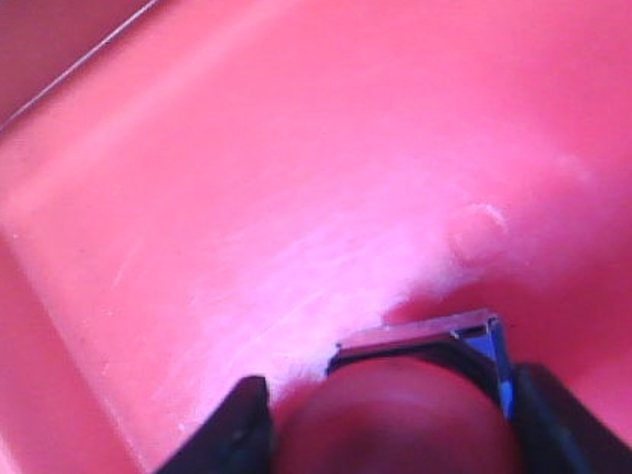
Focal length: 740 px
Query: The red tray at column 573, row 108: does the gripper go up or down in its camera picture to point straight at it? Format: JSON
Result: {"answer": "up"}
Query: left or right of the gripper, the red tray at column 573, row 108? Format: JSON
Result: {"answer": "right"}
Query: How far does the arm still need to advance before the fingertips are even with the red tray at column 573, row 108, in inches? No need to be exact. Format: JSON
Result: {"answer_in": 3}
